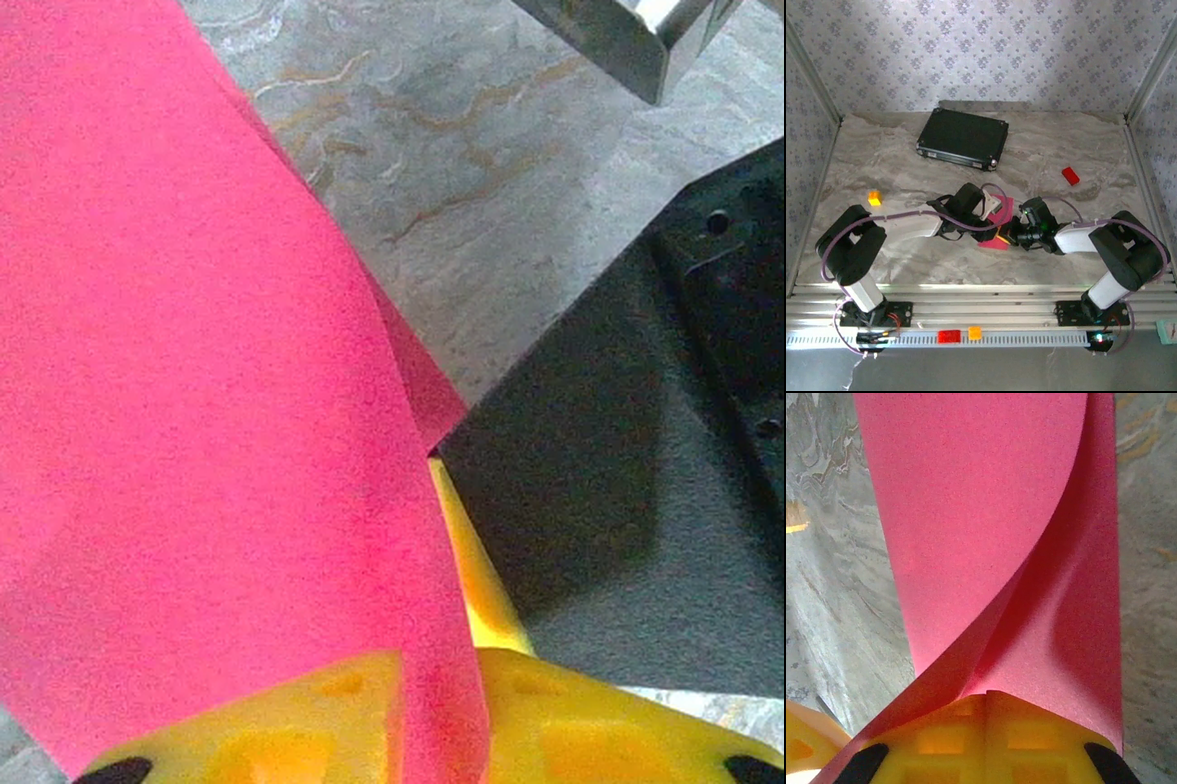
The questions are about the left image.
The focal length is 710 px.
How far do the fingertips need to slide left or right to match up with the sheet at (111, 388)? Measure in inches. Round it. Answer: Left: 2 inches
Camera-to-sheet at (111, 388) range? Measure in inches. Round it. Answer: About 5 inches
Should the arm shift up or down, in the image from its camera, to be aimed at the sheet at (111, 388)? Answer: Up
